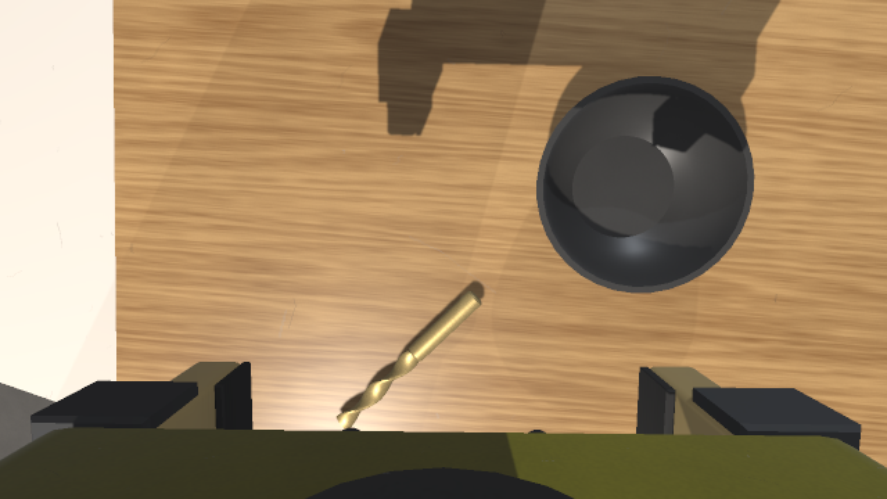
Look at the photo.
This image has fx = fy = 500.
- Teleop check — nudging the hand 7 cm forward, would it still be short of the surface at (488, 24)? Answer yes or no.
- yes
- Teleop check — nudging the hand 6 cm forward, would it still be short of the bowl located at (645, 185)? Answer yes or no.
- yes
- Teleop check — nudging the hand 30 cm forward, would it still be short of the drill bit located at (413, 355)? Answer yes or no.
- no
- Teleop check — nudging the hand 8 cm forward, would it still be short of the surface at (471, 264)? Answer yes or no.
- yes
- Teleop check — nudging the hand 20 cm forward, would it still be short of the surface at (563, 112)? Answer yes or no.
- no
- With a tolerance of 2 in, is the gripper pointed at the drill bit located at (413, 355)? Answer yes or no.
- yes
